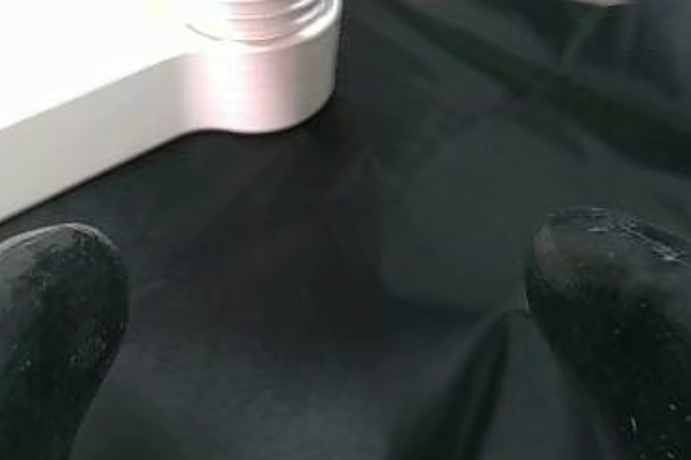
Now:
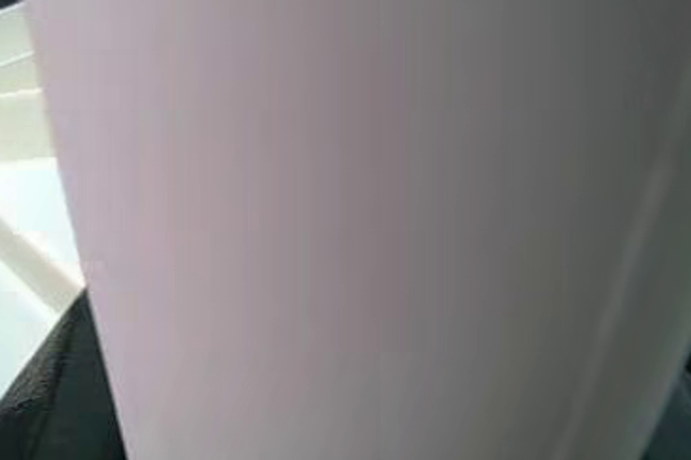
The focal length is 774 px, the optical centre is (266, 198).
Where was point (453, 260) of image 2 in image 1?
out of view
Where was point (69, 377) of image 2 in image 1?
on the gripper
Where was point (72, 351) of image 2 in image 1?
on the gripper
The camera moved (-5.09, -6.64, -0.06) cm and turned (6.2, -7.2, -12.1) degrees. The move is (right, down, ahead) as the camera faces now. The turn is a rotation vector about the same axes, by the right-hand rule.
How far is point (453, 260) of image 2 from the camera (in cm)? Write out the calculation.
Same point in image 1: out of view, so can't triangulate
Depth by eye: about 5.0 cm
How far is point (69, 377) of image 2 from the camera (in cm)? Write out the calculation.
Same point in image 1: it moves with the camera, so can't triangulate
Depth by eye: about 6.6 cm
